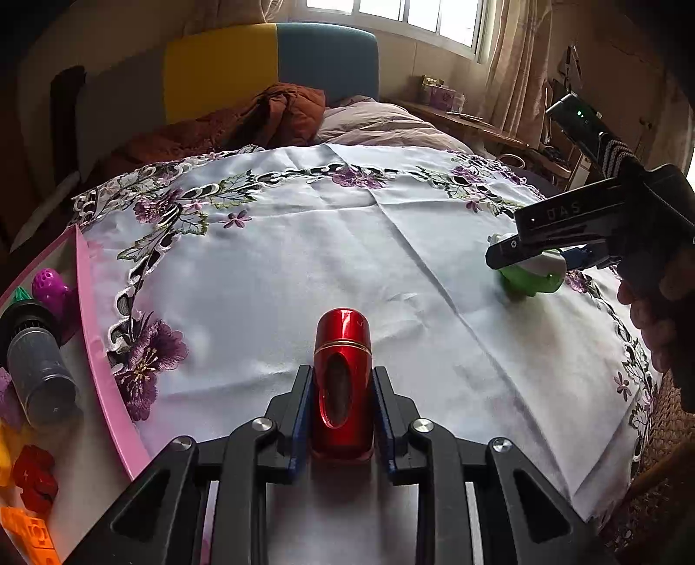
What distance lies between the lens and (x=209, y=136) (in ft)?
1.534

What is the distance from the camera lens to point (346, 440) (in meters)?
0.085

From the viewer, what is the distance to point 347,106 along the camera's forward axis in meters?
0.630

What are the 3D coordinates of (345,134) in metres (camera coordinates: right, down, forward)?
(0.009, -0.373, 0.505)

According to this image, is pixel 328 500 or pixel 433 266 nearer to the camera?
pixel 328 500

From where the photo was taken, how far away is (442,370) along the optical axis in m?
0.134

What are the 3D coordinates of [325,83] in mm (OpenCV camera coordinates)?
(-53, -741, 672)

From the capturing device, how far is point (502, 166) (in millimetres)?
461

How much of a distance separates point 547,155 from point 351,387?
1.856m

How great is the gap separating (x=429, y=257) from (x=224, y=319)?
155 millimetres

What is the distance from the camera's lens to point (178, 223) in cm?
20.1

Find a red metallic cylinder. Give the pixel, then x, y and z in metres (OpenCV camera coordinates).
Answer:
[342, 383], at (0.000, 0.031, 0.101)

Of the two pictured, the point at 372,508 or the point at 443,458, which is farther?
the point at 372,508

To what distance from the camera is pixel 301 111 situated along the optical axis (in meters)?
0.500

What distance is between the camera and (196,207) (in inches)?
8.66

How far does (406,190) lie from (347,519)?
0.304 meters

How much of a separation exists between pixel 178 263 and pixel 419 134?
1.881ft

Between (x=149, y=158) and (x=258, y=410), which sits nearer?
(x=258, y=410)
